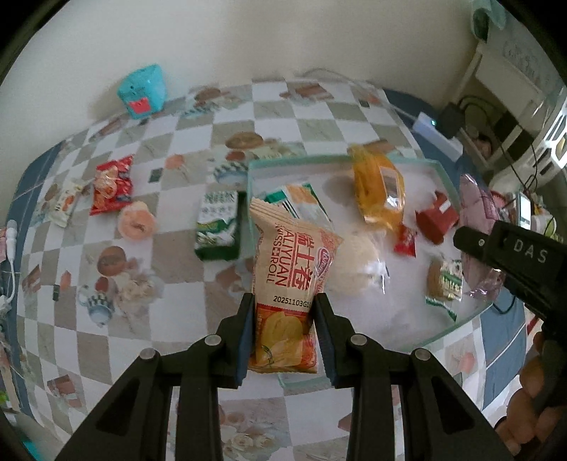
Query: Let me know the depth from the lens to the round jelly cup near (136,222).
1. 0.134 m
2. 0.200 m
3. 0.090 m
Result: 2
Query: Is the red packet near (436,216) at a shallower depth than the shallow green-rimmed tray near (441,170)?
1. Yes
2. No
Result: 1
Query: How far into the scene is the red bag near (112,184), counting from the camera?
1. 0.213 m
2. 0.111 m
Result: 1
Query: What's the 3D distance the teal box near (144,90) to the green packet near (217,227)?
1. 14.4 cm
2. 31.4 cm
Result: 2
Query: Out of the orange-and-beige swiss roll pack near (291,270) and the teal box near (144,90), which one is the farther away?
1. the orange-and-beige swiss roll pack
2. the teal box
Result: 2
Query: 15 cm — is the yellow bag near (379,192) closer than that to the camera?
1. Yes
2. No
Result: 2
